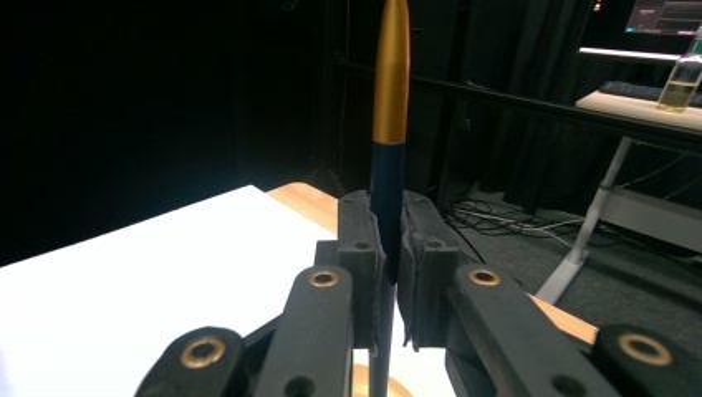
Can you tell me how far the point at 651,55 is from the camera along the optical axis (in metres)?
1.23

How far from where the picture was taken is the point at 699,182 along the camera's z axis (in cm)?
134.5

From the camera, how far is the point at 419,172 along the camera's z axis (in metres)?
1.64

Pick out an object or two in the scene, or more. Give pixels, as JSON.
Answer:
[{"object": "slim pen", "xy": [389, 124]}]

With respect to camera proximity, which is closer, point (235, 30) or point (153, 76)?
point (153, 76)

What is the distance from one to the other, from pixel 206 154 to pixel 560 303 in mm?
1418

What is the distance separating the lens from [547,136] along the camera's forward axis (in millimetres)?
1824

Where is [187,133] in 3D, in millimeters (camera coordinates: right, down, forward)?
(-466, -187, 1030)

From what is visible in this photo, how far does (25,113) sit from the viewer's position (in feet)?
2.39

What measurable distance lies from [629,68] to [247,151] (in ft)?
4.91

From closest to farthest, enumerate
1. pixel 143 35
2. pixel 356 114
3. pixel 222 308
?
pixel 222 308, pixel 143 35, pixel 356 114

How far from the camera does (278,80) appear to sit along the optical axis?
1.24 metres

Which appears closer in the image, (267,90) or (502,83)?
(267,90)

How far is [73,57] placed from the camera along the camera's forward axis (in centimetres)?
75.6

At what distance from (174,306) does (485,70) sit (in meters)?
1.72

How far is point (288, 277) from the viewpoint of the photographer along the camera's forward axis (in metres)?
0.41

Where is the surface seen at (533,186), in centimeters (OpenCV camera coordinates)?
(100.0, -6.6, 195.3)

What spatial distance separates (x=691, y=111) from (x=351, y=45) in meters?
1.08
